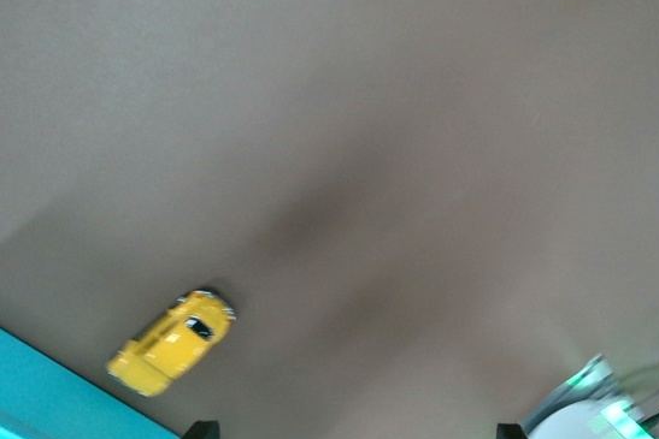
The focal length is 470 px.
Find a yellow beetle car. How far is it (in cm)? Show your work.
Pixel: (157, 357)
Edges: (124, 384), (224, 299)
Apparent span = √((224 − 124)² + (384 − 299)²) = 131 px
Physical span ≈ 10.4 cm
Depth = focal length × physical span ÷ apparent span = 470 × 10.4 ÷ 131 = 37.3 cm
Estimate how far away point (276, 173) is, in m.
0.389
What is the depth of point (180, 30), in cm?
33.4
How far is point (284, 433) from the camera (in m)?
0.479
